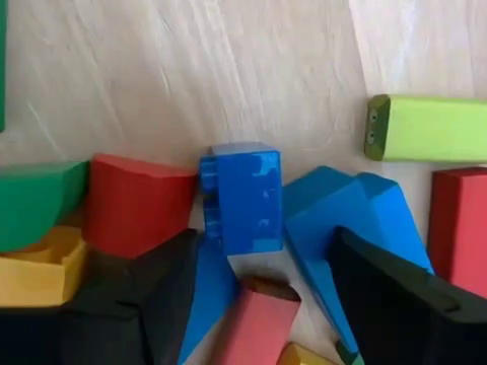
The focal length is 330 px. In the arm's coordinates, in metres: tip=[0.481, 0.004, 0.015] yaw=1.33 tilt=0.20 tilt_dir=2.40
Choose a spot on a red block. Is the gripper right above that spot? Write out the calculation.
Red block: at (136, 206)
Where the gripper would land: (268, 239)
Error right in the image ≈ -0.041 m
Error up in the image ≈ 0.015 m
Image right, in the arm's axes = (cos(yaw), sin(yaw)) = (cos(1.33), sin(1.33)) = (0.238, 0.971)
Image up, in the arm's axes = (-sin(yaw), cos(yaw)) = (-0.971, 0.238)
Move = error right × image right + error up × image up = -0.041 × (0.238, 0.971) + 0.015 × (-0.971, 0.238) = (-0.024, -0.036) m
New position = tip + move = (0.481, 0.004) + (-0.024, -0.036) = (0.457, -0.032) m
Length of the move = √((-0.024)² + (-0.036)²) = 0.043 m
Lined up (within 0.02 m)? 0.043 ≥ 0.02, so no
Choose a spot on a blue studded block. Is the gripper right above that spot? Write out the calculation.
Blue studded block: at (242, 198)
Where the gripper would land: (268, 239)
Error right in the image ≈ -0.010 m
Error up in the image ≈ 0.018 m
Image right, in the arm's axes = (cos(yaw), sin(yaw)) = (cos(1.33), sin(1.33)) = (0.238, 0.971)
Image up, in the arm's axes = (-sin(yaw), cos(yaw)) = (-0.971, 0.238)
Move = error right × image right + error up × image up = -0.010 × (0.238, 0.971) + 0.018 × (-0.971, 0.238) = (-0.020, -0.005) m
New position = tip + move = (0.481, 0.004) + (-0.020, -0.005) = (0.461, -0.001) m
Length of the move = √((-0.020)² + (-0.005)²) = 0.021 m
Lined up (within 0.02 m)? 0.021 ≥ 0.02, so no
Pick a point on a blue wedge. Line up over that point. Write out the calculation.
Blue wedge: at (347, 219)
Where the gripper would land: (268, 239)
Error right in the image ≈ 0.025 m
Error up in the image ≈ 0.009 m
Image right, in the arm's axes = (cos(yaw), sin(yaw)) = (cos(1.33), sin(1.33)) = (0.238, 0.971)
Image up, in the arm's axes = (-sin(yaw), cos(yaw)) = (-0.971, 0.238)
Move = error right × image right + error up × image up = 0.025 × (0.238, 0.971) + 0.009 × (-0.971, 0.238) = (-0.003, 0.026) m
New position = tip + move = (0.481, 0.004) + (-0.003, 0.026) = (0.478, 0.030) m
Length of the move = √((-0.003)² + 0.026²) = 0.026 m
Lined up to begin with (within 0.02 m)? 0.026 ≥ 0.02, so no
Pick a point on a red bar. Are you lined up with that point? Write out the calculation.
Red bar: at (469, 228)
Where the gripper would land: (268, 239)
Error right in the image ≈ 0.082 m
Error up in the image ≈ -0.002 m
Image right, in the arm's axes = (cos(yaw), sin(yaw)) = (cos(1.33), sin(1.33)) = (0.238, 0.971)
Image up, in the arm's axes = (-sin(yaw), cos(yaw)) = (-0.971, 0.238)
Move = error right × image right + error up × image up = 0.082 × (0.238, 0.971) + (-0.002) × (-0.971, 0.238) = (0.021, 0.079) m
New position = tip + move = (0.481, 0.004) + (0.021, 0.079) = (0.502, 0.083) m
Length of the move = √(0.021² + 0.079²) = 0.082 m
Lined up (within 0.02 m)? 0.082 ≥ 0.02, so no
